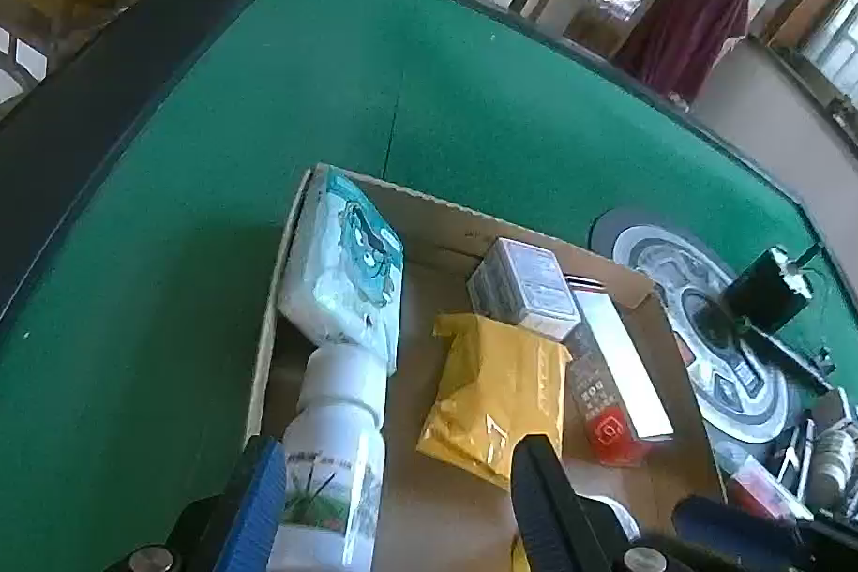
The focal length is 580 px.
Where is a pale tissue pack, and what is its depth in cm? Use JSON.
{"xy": [349, 262], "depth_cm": 20.8}
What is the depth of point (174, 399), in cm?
18.8
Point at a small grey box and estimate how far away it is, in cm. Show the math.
Pixel: (521, 282)
Opposite edges: (475, 269), (576, 303)
Size in pixels = √((576 - 475)² + (303 - 269)²) = 107 px
True size ≈ 4.9 cm
Depth = focal length × true size / size in pixels = 580 × 4.9 / 107 = 26.6 cm
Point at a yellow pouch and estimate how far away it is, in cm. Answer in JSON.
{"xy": [499, 394], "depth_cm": 20.8}
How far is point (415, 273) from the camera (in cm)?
26.4
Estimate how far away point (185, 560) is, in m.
0.082
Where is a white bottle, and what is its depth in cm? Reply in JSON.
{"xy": [329, 470], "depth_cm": 15.9}
